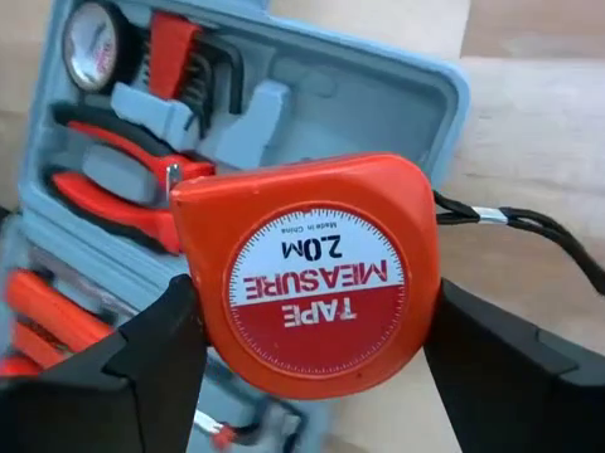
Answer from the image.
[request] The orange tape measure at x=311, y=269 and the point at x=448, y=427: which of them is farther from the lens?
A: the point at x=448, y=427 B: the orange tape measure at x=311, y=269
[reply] A
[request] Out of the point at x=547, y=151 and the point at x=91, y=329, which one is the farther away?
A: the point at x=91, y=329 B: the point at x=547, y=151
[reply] A
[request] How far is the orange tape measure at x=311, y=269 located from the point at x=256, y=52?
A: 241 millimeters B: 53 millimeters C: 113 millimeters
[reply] C
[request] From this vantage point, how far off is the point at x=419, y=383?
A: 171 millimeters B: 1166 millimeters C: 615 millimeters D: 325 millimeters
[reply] A
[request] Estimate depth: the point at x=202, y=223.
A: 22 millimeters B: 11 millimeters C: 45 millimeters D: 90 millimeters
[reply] D
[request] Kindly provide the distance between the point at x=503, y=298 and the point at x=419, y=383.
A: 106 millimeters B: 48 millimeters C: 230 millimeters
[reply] B
